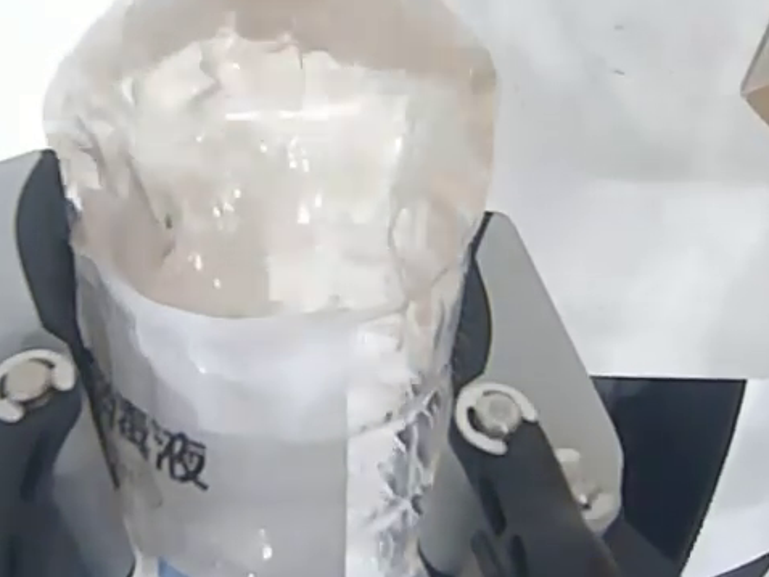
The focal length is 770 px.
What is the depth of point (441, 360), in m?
0.108
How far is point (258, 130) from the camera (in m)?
0.085
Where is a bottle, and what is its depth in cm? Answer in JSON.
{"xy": [271, 132], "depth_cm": 8.5}
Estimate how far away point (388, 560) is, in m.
0.115
